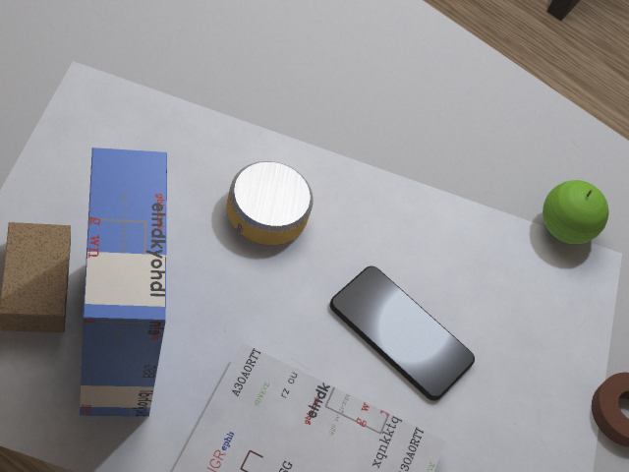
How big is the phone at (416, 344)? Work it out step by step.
Physical size: about 14.2 cm
Edges: (349, 283), (456, 381)
Apparent size = sqrt((456 - 349)^2 + (381 - 283)^2) = 145 px
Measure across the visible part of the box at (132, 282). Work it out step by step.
Physical size: about 6.1 cm
Edges: (85, 281), (165, 284)
Apparent size = sqrt((165 - 85)^2 + (284 - 281)^2) = 80 px
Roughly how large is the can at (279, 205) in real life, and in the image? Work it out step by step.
Physical size: about 8.4 cm
Edges: (229, 189), (309, 216)
Apparent size = sqrt((309 - 229)^2 + (216 - 189)^2) = 84 px
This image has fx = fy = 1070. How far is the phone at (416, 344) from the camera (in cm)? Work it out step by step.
Distance from the camera = focal length * physical size / apparent size = 1070 * 14.2 / 145 = 104.8 cm
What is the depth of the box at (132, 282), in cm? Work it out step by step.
Distance from the camera = focal length * physical size / apparent size = 1070 * 6.1 / 80 = 81.6 cm
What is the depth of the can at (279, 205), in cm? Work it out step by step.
Distance from the camera = focal length * physical size / apparent size = 1070 * 8.4 / 84 = 107.0 cm
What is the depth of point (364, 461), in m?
0.963
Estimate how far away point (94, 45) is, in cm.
117.9
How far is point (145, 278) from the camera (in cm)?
82.5
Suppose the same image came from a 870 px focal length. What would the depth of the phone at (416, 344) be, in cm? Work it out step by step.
Distance from the camera = focal length * physical size / apparent size = 870 * 14.2 / 145 = 85.2 cm
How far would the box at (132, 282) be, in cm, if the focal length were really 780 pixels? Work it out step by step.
Distance from the camera = focal length * physical size / apparent size = 780 * 6.1 / 80 = 59.5 cm
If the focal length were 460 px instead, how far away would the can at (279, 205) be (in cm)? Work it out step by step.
Distance from the camera = focal length * physical size / apparent size = 460 * 8.4 / 84 = 46.0 cm
